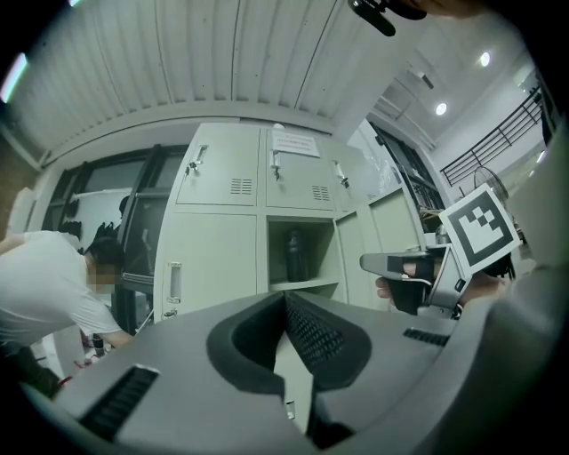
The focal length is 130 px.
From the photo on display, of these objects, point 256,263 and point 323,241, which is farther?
point 323,241

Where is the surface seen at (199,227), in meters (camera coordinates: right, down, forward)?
(-0.253, 0.005, 0.363)

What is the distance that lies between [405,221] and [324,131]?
1.729m

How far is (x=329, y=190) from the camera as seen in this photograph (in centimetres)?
53.0

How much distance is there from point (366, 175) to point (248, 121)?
139.2 centimetres

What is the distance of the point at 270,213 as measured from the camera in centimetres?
43.3

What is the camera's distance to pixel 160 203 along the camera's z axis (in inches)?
41.12

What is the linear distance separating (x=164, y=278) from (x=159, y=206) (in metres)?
1.218

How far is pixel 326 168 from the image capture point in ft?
1.888

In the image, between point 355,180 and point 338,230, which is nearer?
point 338,230

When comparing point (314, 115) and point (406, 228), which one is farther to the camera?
point (314, 115)

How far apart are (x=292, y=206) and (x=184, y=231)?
357 mm

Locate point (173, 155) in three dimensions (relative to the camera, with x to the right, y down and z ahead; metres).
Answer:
(-1.407, -0.909, 1.304)

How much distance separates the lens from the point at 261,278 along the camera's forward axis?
0.360 meters

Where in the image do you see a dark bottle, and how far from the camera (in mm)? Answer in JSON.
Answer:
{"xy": [294, 257], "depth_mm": 481}

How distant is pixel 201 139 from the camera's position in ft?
1.558

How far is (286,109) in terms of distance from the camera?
1.341 meters

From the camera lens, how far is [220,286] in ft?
1.072
